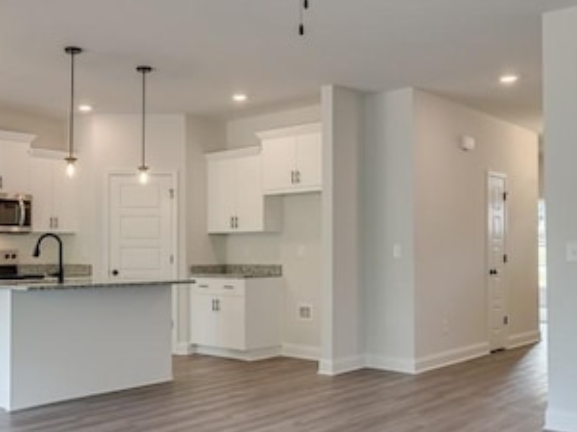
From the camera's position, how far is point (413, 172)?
6592mm

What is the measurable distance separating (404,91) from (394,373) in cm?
268

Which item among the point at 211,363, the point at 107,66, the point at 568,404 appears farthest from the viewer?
the point at 211,363

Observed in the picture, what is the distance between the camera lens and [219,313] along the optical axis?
7266mm

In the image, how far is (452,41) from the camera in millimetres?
5138

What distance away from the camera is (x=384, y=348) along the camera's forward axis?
22.0 feet

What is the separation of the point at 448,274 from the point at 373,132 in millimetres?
1632

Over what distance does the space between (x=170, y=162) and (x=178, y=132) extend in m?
0.36

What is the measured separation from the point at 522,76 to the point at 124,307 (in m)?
3.98

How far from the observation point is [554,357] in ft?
15.0

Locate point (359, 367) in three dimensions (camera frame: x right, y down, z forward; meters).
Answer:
(0.67, 1.46, 6.67)

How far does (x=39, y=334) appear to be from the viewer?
4.85m

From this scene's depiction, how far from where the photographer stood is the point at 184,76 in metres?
5.99

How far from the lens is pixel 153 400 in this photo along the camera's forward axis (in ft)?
16.8

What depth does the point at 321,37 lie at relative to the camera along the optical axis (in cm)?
500

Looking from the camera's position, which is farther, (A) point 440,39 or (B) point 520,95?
(B) point 520,95

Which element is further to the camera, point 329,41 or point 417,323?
point 417,323

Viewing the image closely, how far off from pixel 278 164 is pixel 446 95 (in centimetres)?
182

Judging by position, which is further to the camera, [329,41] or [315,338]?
[315,338]

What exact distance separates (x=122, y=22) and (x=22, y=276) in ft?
12.3

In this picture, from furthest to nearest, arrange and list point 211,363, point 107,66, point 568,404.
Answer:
point 211,363 → point 107,66 → point 568,404

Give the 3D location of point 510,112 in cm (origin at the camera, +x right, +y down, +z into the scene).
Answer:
(244, -115, 784)

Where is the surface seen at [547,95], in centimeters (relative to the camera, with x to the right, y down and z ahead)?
(168, -80, 465)
